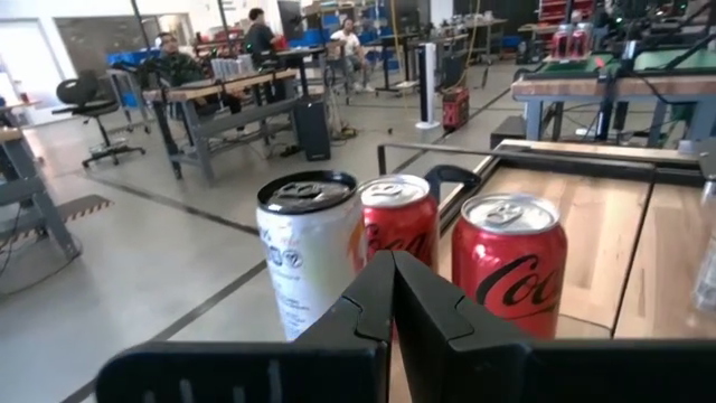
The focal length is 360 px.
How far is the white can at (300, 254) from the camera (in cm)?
18.7
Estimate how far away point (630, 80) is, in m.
1.38
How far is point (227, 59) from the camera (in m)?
3.28
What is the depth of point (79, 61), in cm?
503.2
